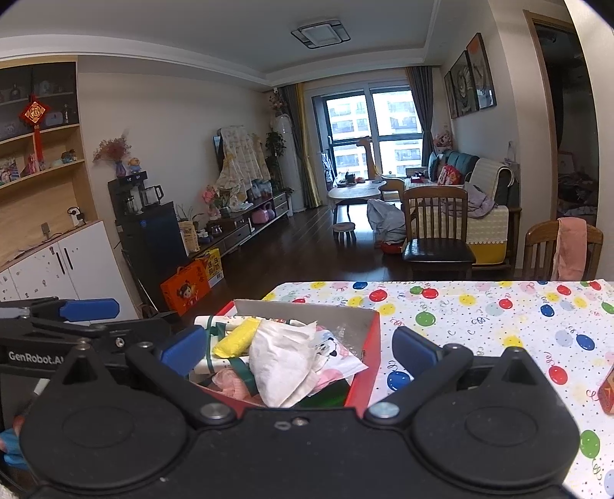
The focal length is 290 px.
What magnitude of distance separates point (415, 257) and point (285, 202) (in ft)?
10.554

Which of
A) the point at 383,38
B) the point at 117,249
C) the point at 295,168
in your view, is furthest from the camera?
the point at 295,168

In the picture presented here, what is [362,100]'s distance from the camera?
4.360 meters

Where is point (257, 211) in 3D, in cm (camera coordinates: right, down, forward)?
(-58.6, -68.7, 379.7)

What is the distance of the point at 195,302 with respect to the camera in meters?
2.357

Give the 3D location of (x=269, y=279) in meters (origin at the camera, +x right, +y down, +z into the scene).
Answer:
(-0.296, 0.157, 2.644)

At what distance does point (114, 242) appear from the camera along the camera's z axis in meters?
2.048

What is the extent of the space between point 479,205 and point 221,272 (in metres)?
2.316

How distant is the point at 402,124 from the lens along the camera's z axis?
168.78 inches

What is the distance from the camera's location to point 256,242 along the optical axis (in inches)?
146.08

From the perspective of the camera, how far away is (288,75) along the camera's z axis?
3869 millimetres

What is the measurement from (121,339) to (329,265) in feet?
8.564

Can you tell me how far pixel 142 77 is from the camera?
2.086 metres

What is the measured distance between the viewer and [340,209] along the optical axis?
400.8cm

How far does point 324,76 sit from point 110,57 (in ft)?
10.882

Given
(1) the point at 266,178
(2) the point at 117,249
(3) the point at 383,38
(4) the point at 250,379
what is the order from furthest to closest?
(1) the point at 266,178, (3) the point at 383,38, (2) the point at 117,249, (4) the point at 250,379

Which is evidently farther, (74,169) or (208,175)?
(208,175)

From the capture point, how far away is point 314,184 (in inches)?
193.06

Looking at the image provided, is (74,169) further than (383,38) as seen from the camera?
No

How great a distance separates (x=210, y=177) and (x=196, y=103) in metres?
0.972

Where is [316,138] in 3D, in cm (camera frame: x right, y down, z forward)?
(27.8, -220.0, 477.3)

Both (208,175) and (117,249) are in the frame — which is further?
(208,175)

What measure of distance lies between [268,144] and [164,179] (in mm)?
2238
